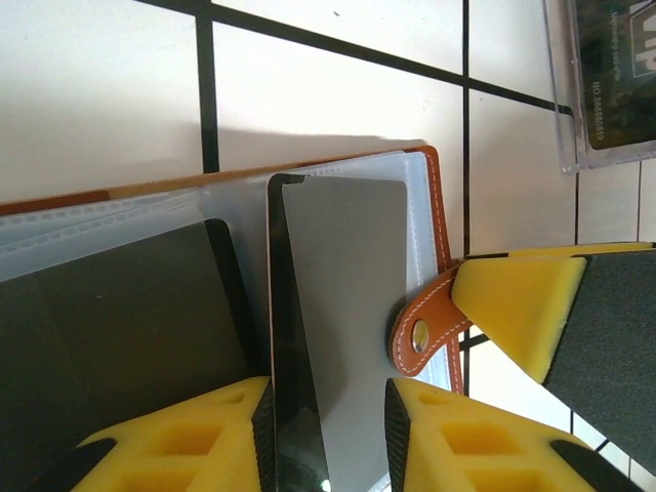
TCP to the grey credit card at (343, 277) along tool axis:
0.024 metres
